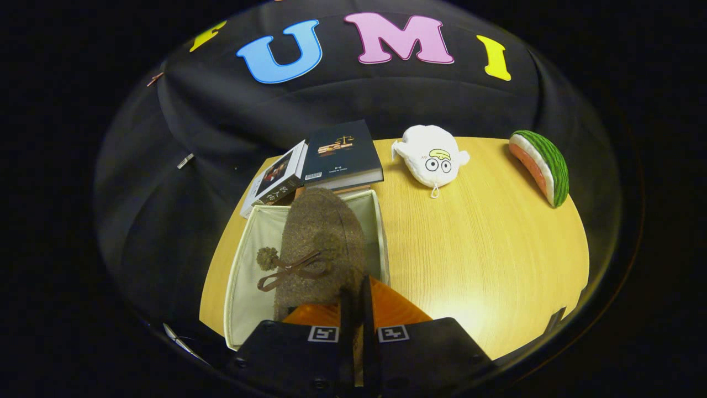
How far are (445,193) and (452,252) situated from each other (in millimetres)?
176

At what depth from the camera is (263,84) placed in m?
0.47

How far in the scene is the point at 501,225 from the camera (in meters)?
0.32

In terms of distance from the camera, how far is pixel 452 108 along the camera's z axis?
1.883ft

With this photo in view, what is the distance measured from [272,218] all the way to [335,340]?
10.37 inches

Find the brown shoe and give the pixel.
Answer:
(320, 243)

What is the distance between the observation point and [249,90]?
0.47 meters

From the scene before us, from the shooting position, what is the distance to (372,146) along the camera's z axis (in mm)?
396

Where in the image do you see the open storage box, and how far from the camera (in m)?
(243,276), 0.195 m

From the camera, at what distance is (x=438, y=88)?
50.5 centimetres

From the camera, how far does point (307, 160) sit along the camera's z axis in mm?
416

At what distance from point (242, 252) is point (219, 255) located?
16.17 inches

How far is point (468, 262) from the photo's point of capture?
0.969 ft

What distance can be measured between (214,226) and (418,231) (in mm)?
1007

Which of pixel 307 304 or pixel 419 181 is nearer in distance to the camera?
pixel 307 304

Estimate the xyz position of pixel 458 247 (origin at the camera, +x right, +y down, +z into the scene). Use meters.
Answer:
(0.204, 0.098, 0.322)

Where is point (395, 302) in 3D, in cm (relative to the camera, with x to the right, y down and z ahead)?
(2.4, 7.0, 9.9)

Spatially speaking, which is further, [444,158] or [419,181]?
[419,181]

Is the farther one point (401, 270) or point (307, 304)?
point (401, 270)
